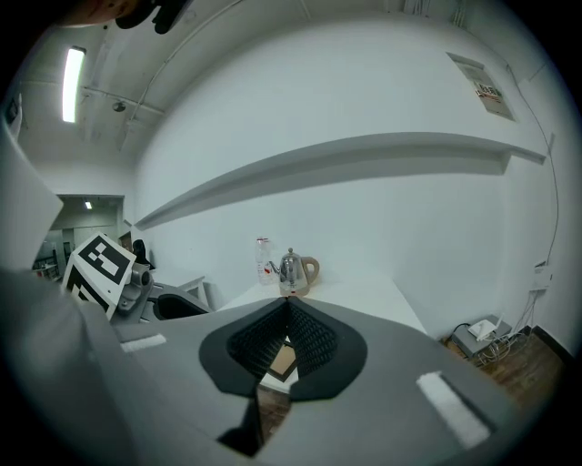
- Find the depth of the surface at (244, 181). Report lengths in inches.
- 36.2 in
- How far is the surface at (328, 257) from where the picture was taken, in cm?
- 74.8 cm
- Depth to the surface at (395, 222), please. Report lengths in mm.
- 608 mm
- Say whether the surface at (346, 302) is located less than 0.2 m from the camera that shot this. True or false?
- False
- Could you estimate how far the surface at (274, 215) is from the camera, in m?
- 0.851 m
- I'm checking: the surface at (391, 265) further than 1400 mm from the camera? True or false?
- False
